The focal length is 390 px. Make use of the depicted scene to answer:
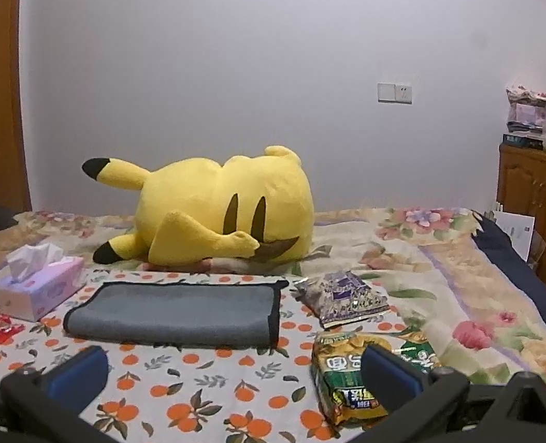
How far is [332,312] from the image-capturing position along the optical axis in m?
0.538

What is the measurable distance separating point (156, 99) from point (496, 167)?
1.774 meters

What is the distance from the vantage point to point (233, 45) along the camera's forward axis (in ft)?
5.587

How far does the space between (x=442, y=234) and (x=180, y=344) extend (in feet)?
2.538

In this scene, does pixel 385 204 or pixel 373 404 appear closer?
pixel 373 404

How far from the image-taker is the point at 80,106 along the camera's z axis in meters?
1.799

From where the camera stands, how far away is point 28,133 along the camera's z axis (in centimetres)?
184.3

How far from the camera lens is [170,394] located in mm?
373

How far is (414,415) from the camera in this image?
6.7 centimetres

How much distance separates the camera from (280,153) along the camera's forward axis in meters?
0.851

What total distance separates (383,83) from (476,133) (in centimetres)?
54.3

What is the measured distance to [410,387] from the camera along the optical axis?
0.091 metres

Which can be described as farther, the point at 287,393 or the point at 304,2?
the point at 304,2

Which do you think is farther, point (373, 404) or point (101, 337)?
point (101, 337)

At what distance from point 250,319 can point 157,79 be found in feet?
5.220

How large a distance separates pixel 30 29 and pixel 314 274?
2120 mm

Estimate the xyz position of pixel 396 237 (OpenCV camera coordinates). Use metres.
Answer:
(0.327, 0.037, 0.980)

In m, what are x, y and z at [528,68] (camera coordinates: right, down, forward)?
(1.383, -0.854, 1.608)

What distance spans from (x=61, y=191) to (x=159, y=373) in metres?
1.878

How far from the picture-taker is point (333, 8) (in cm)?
163.7

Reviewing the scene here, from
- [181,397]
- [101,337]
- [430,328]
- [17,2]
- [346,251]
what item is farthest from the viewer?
[17,2]

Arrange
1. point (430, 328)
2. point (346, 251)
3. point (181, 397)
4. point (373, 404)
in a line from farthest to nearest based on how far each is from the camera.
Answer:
point (346, 251), point (430, 328), point (181, 397), point (373, 404)

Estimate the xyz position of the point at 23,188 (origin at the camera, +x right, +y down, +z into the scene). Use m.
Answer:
(-1.400, -0.219, 1.835)
